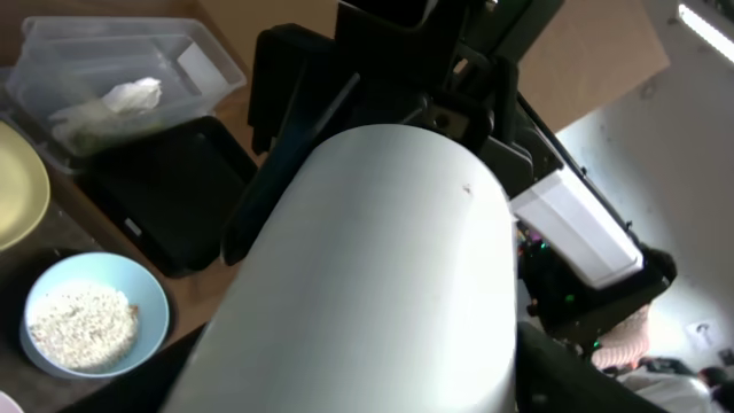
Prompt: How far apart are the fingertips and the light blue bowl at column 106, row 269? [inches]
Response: 15.6

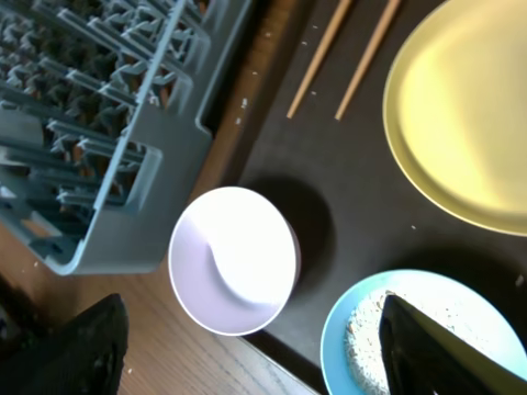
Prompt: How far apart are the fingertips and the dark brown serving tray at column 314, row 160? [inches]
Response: 9.3

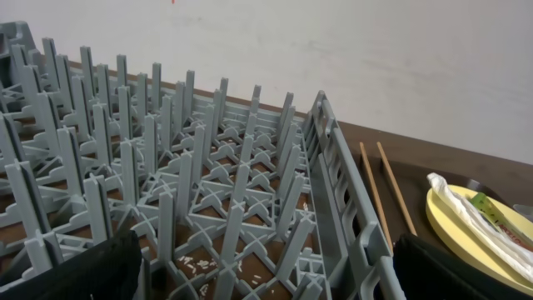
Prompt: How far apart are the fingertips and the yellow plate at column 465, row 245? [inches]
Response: 15.0

